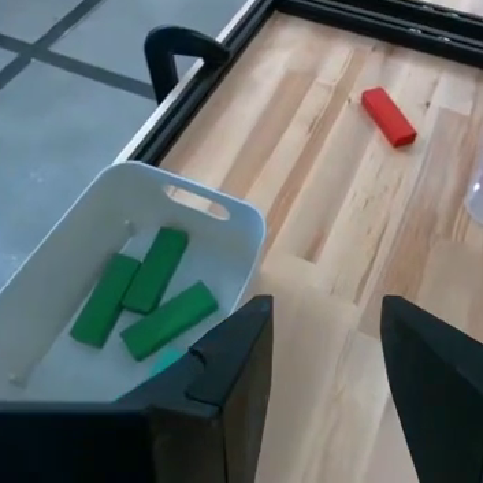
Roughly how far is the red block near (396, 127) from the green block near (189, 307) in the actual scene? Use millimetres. ~278 millimetres
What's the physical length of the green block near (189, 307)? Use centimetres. ~7.4 centimetres
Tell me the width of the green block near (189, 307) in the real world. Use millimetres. ~26 millimetres
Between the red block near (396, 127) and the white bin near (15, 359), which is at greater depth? the red block
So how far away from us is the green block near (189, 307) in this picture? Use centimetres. ~34.9 centimetres
